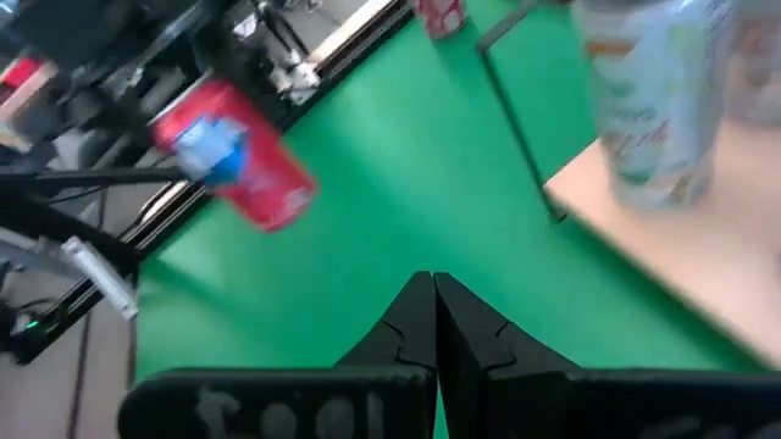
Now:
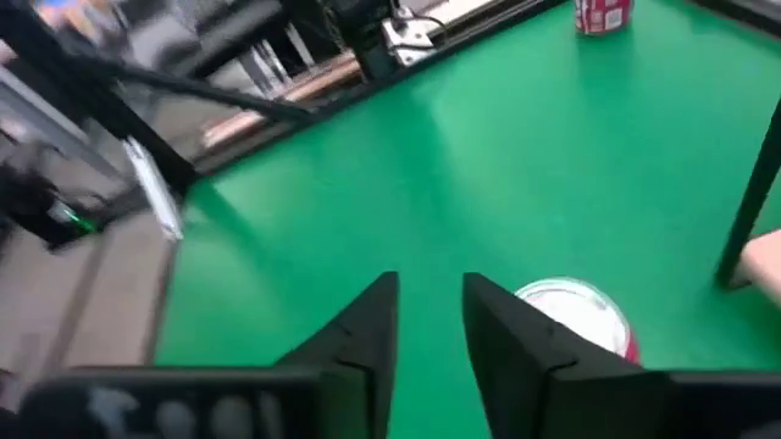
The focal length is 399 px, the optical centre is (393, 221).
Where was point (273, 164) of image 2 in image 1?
[207, 221]
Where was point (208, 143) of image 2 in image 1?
[143, 219]
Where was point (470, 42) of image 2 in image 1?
[350, 67]
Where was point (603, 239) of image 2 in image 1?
[471, 208]
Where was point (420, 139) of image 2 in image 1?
[324, 165]
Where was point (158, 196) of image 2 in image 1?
[106, 281]
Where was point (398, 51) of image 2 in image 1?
[289, 94]
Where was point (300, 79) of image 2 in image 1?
hidden
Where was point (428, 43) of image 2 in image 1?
[314, 78]
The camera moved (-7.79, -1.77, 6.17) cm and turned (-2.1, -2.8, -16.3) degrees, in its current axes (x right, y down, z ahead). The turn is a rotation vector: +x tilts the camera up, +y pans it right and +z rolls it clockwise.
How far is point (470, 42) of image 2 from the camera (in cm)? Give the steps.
In image 1: (350, 67)
Lens distortion: small
Corrected for the turn = (350, 67) rotated by (2.1, 2.8, 16.3) degrees = (416, 47)
Parallax in x = 416 - 470 = -54 px
Pixels from centre = 416 - 393 = 23 px
Depth = (focal length × move right - pixels from centre × move ahead) / parallax = (399 × (-7.79) - 23 × 6.17) / (-54) = (-3108.21 - 141.91) / (-54) = -3250.12 / (-54) = 60.2 cm
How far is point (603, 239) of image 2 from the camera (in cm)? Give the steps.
In image 1: (471, 208)
Lens distortion: small
Corrected for the turn = (471, 208) rotated by (2.1, 2.8, 16.3) degrees = (494, 219)
Parallax in x = 494 - 603 = -109 px
Pixels from centre = 494 - 393 = 101 px
Depth = (focal length × move right - pixels from centre × move ahead) / parallax = (399 × (-7.79) - 101 × 6.17) / (-109) = (-3108.21 - 623.17) / (-109) = -3731.38 / (-109) = 34.2 cm
